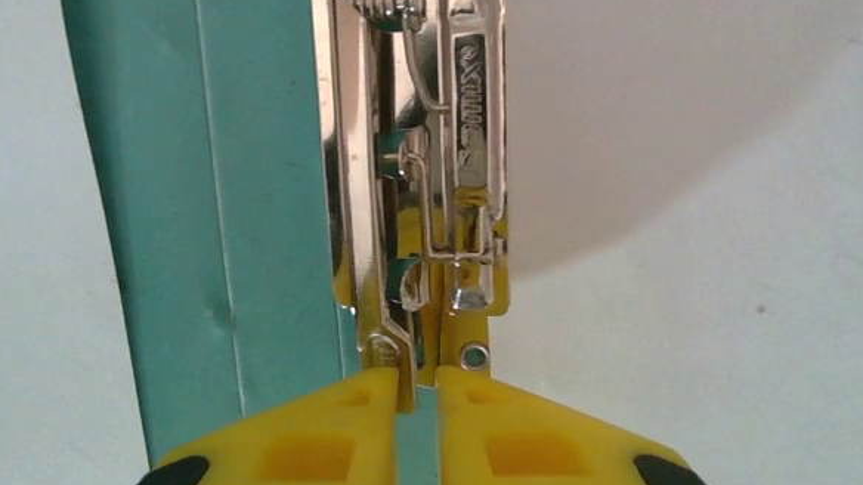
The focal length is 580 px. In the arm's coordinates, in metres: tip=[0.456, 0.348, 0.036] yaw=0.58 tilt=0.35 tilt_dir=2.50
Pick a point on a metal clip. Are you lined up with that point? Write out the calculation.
Metal clip: pixel (449, 93)
Going straight down, the gripper lands at: (425, 380)
Error right in the picture ≈ 0.004 m
Error up in the picture ≈ 0.049 m
Picture right, in the arm's axes = (cos(yaw), sin(yaw)) = (cos(0.58), sin(0.58)) = (0.836, 0.548)
Picture up, in the arm's axes = (-sin(yaw), cos(yaw)) = (-0.548, 0.836)
Move = error right * picture right + error up * picture up = 0.004 * (0.836, 0.548) + 0.049 * (-0.548, 0.836) = (-0.024, 0.043) m
Goal = tip + move = (0.456, 0.348) + (-0.024, 0.043) = (0.432, 0.391) m
Length of the move = sqrt((-0.024)^2 + 0.043^2) = 0.049 m
Lined up (within 0.02 m)? 0.049 >= 0.02, so no
